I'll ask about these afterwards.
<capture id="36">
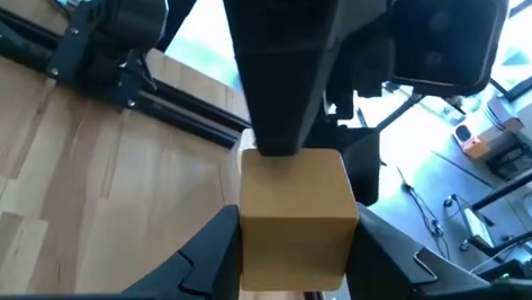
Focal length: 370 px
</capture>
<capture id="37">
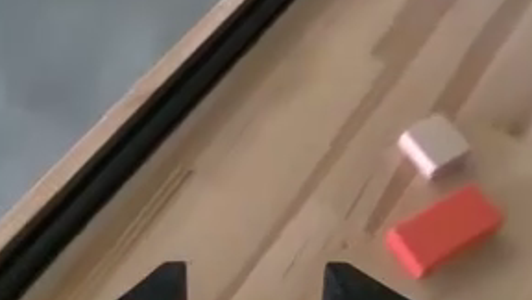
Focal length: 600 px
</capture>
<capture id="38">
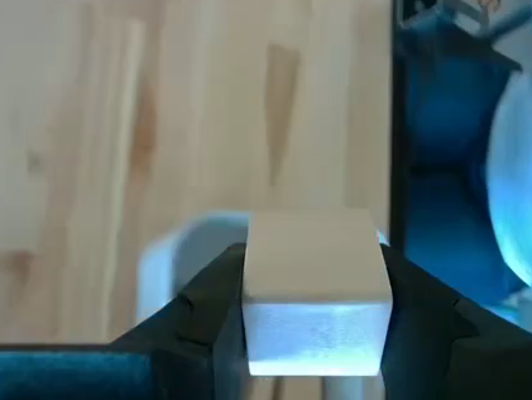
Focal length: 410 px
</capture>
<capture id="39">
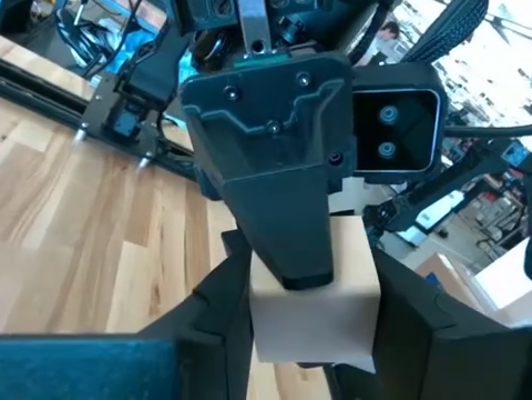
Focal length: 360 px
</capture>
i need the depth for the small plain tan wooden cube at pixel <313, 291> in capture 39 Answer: 0.084 meters.
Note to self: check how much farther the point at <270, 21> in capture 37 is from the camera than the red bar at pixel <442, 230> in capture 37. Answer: Roughly 0.097 meters.
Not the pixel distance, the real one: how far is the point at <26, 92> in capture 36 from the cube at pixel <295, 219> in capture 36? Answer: It comes to 0.494 meters.
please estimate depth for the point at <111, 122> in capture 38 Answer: About 0.258 meters.
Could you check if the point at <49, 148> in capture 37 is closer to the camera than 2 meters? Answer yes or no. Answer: yes
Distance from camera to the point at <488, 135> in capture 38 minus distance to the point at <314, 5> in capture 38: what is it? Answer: That's about 0.193 meters.
